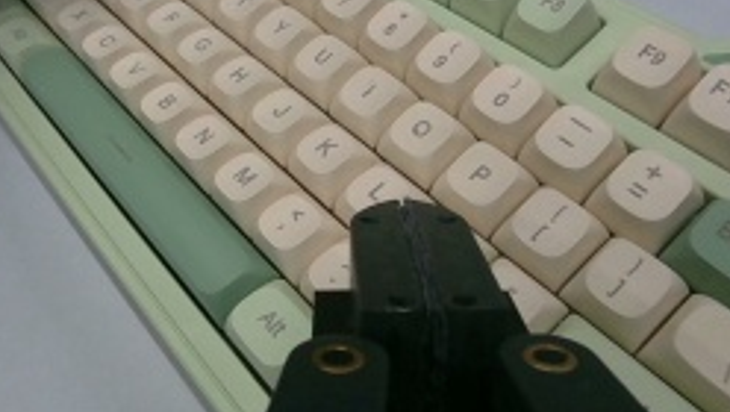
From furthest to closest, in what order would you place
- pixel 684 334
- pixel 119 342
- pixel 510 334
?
pixel 119 342 > pixel 684 334 > pixel 510 334

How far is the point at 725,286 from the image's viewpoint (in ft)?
0.40

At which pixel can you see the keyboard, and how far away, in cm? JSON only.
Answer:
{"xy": [284, 22], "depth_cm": 18.2}

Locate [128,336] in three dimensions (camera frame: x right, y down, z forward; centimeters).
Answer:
(-6.4, 3.5, 17.1)

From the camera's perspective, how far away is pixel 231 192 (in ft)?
0.51

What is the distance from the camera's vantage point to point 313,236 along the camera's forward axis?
144 millimetres

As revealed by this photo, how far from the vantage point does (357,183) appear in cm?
14.9

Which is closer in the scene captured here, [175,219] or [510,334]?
[510,334]

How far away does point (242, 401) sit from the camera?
13.3 cm

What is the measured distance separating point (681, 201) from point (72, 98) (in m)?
0.16

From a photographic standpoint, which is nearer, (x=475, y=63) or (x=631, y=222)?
(x=631, y=222)

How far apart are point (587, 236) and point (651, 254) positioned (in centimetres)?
1.3

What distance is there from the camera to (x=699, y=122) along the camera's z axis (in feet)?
0.45

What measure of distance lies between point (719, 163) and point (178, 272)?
123mm

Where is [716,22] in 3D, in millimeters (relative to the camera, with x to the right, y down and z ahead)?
(107, -56, 197)

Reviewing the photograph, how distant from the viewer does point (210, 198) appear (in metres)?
0.16

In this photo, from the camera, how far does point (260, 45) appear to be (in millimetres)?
183

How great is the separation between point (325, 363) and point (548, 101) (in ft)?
0.34
